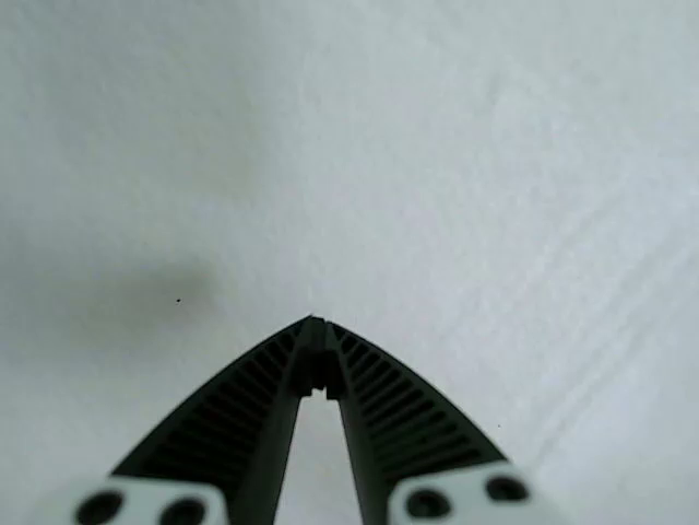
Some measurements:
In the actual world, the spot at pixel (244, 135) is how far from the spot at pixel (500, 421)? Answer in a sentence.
A straight line from the spot at pixel (244, 135) to the spot at pixel (500, 421) would be 14 cm long.
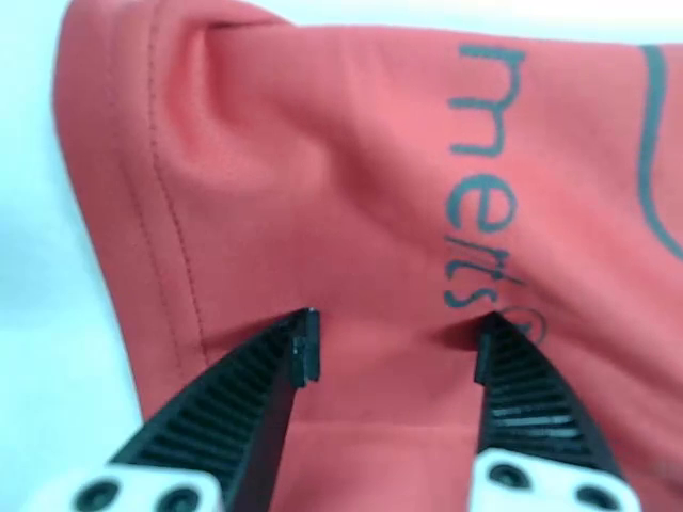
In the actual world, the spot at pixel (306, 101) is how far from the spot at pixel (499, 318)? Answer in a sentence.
A straight line from the spot at pixel (306, 101) to the spot at pixel (499, 318) would be 7 cm long.
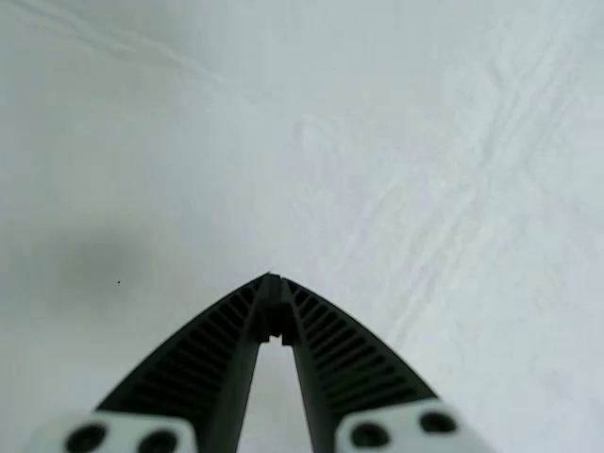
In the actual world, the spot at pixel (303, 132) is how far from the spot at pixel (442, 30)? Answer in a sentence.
A straight line from the spot at pixel (303, 132) to the spot at pixel (442, 30) would be 7 cm long.
